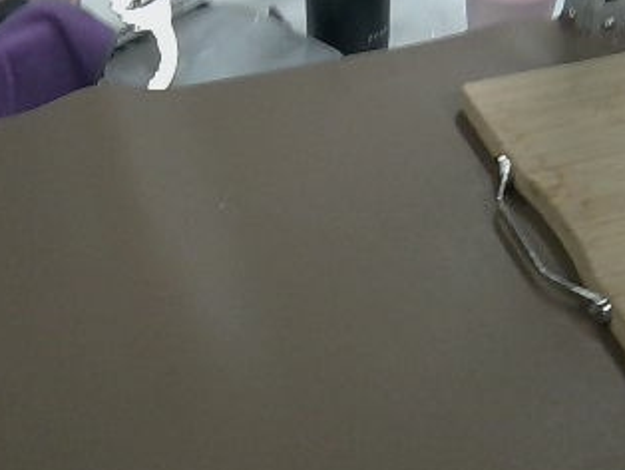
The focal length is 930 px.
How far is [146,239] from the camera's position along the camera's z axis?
0.493 metres

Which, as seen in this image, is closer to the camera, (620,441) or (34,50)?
(620,441)

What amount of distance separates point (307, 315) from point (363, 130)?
14.2 cm

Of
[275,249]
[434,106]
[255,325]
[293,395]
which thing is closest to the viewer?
[293,395]

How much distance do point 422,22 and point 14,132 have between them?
39.4cm

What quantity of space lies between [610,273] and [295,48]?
0.362 metres

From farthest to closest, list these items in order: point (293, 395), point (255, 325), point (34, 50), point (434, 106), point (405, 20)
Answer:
point (405, 20)
point (34, 50)
point (434, 106)
point (255, 325)
point (293, 395)

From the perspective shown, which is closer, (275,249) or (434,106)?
(275,249)

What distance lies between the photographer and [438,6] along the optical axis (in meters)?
0.821

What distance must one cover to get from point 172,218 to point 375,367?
0.145m

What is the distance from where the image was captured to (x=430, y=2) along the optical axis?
82.6cm

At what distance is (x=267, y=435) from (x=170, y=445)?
42 millimetres

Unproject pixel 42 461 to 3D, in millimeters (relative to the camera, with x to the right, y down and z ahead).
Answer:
(-115, 96, 406)

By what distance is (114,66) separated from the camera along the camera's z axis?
27.89 inches

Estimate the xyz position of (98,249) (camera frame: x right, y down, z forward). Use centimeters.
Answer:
(-11.2, 0.8, 49.0)

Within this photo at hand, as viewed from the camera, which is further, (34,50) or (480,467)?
(34,50)

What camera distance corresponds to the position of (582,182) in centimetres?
48.7

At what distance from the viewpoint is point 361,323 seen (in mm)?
450

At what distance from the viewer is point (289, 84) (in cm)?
58.2

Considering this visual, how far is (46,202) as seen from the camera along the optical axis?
51.6 centimetres

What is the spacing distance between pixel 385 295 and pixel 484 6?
0.324 m

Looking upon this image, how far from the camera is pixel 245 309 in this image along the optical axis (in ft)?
1.508

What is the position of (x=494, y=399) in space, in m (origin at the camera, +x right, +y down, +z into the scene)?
(0.081, 0.073, 0.419)
